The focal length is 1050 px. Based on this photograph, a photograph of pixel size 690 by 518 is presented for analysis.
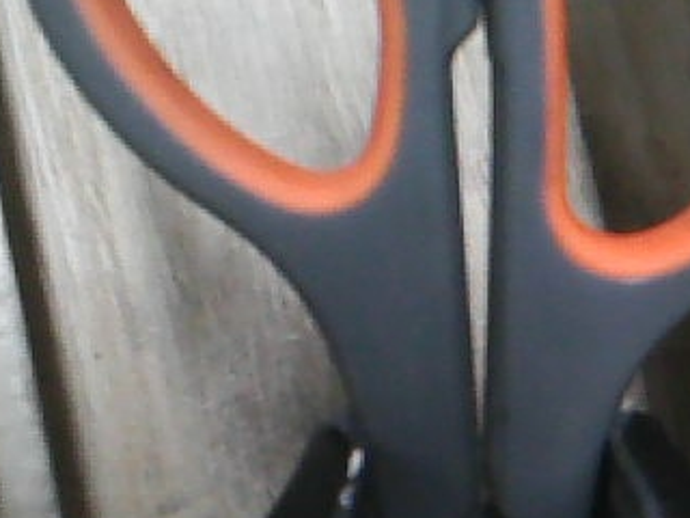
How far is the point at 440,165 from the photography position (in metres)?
0.10

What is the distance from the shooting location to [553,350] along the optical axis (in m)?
0.10

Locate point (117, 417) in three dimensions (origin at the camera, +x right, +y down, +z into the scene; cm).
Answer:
(-3.5, 2.4, 17.0)

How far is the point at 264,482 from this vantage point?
173 mm

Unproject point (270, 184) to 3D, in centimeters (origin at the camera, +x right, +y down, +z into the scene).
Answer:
(-0.7, -0.7, 10.4)

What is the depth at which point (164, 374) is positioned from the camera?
0.566 feet

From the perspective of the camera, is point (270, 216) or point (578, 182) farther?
point (578, 182)

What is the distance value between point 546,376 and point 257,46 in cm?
9.1

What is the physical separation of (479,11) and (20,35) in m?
0.09

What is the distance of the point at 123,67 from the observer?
0.340 ft

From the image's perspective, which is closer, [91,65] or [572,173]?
[91,65]

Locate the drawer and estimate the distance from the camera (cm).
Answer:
(180,324), 17.4 cm

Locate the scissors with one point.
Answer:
[460,214]

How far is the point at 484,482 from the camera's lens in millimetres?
112

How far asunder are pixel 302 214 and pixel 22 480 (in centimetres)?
5.3

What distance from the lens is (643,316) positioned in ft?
0.35

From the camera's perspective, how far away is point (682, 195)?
0.16 meters

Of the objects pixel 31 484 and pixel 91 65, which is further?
pixel 31 484
